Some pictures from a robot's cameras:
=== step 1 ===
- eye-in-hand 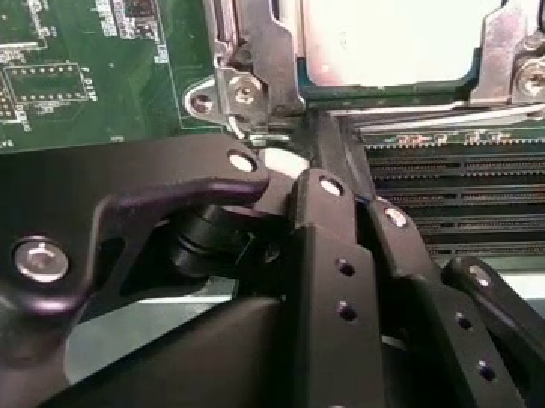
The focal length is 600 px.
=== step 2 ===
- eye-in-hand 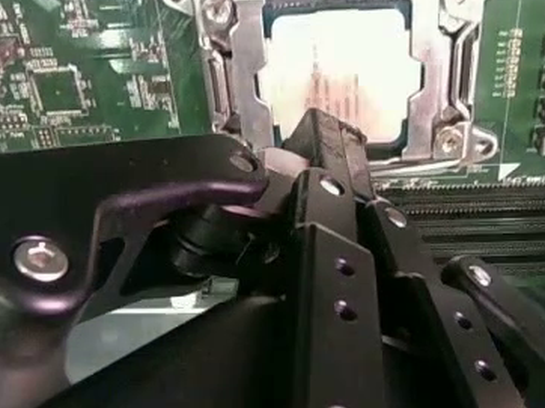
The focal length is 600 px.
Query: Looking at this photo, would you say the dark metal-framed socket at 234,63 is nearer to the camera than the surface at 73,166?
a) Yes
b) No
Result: b
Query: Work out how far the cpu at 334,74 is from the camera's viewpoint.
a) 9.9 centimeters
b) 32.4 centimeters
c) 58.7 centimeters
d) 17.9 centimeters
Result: d
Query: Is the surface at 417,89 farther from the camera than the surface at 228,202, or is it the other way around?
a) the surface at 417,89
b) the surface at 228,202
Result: a
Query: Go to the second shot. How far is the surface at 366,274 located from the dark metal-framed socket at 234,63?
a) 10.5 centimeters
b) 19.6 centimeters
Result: a
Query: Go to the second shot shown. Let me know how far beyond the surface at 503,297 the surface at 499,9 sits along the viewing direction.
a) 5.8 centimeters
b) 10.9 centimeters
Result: a
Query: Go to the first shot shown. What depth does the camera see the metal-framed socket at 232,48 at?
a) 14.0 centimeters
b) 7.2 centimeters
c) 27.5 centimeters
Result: a
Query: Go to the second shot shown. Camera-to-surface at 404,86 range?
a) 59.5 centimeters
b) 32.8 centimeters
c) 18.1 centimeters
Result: c
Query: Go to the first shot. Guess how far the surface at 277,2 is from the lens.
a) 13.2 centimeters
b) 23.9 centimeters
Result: a
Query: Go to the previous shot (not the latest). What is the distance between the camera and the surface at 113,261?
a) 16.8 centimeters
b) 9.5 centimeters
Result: b
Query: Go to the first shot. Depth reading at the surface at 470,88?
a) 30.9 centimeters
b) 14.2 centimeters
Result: b
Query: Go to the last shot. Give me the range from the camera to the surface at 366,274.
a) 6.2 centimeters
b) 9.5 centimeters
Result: b
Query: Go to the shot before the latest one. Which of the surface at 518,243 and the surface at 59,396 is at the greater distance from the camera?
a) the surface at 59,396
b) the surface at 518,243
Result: b
